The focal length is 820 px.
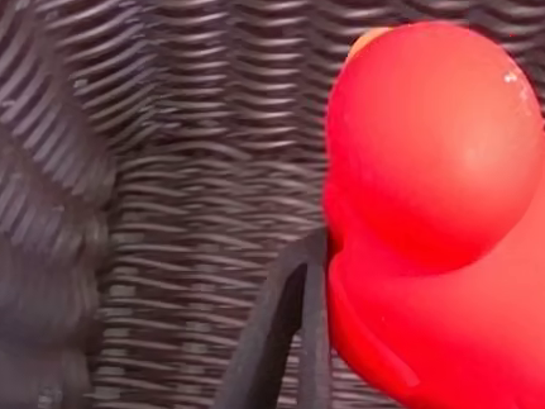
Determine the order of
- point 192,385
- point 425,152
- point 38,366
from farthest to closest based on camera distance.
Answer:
point 192,385, point 38,366, point 425,152

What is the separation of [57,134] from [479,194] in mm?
149

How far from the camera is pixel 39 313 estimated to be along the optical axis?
206 mm

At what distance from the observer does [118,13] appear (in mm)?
211

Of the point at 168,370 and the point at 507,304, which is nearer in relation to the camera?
the point at 507,304

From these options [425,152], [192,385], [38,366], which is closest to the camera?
[425,152]

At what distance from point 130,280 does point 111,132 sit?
0.138 feet

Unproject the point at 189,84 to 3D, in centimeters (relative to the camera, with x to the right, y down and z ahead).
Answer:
(-2.2, -3.3, 23.6)

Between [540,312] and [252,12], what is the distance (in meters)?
0.136

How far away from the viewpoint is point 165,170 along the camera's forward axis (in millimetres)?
250

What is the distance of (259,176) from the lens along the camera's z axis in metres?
0.252

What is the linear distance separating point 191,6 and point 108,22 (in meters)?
0.020

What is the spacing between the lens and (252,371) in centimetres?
9.2

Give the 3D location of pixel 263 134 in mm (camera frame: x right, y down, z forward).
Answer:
(-2, -20, 250)

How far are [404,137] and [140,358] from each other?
0.154 metres

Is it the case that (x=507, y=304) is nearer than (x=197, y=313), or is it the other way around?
(x=507, y=304)

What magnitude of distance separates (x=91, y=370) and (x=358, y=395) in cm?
7.3

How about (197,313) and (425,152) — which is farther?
(197,313)

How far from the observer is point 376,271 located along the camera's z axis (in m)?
0.102

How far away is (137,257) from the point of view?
239 millimetres

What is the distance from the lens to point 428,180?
9.0 centimetres

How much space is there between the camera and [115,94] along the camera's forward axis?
0.762 ft

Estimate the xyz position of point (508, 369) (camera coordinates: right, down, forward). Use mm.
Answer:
(29, 20, 95)
